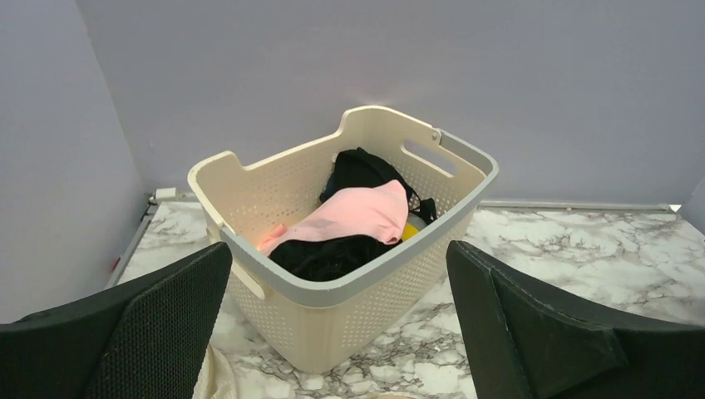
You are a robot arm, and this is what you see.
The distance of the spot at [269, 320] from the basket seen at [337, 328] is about 80 mm.
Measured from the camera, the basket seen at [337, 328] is 383 mm away.
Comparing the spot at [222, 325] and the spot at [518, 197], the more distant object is the spot at [518, 197].
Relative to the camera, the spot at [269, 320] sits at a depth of 405 mm.
